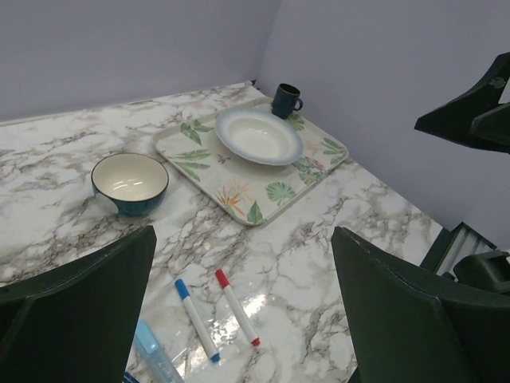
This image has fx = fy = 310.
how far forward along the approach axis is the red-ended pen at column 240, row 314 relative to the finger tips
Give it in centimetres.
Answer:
about 7.5 centimetres
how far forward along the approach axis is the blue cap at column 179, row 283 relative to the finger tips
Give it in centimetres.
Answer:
about 10.8 centimetres
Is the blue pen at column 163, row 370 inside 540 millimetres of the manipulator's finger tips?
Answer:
yes
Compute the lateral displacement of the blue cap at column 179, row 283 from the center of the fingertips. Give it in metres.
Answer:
left 0.105 metres
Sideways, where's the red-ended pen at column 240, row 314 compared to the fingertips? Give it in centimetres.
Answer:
left 1.8 centimetres
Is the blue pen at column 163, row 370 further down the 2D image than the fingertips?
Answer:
yes
